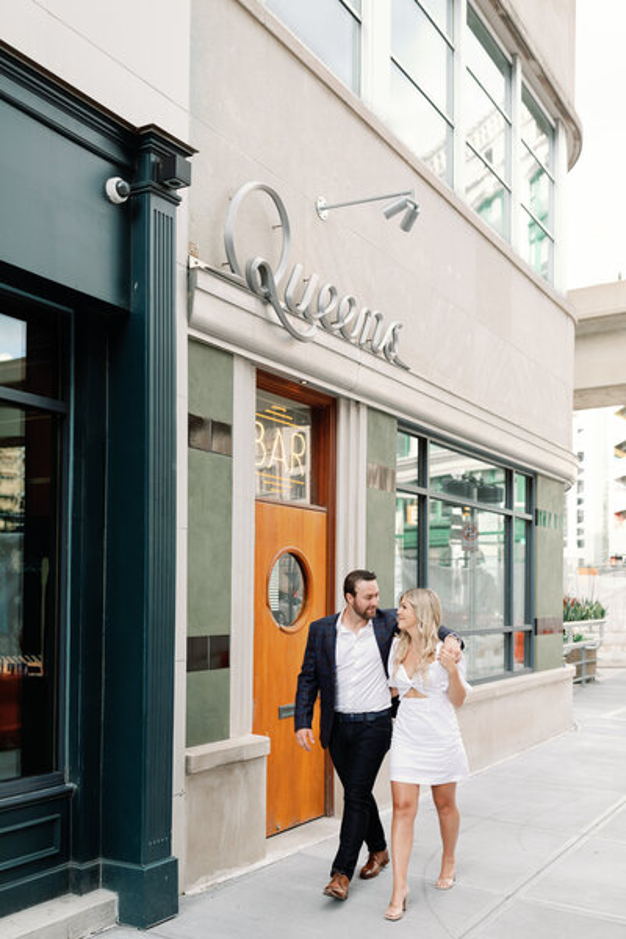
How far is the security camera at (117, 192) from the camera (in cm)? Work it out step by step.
Edge pixels: (117, 176), (117, 205)
Real size: about 15.7 cm
Size in the image = 205 - 176 = 29 px
Focal length: about 1050 px
Distance from the camera = focal length * real size / size in the image = 1050 * 15.7 / 29 = 568.4 cm
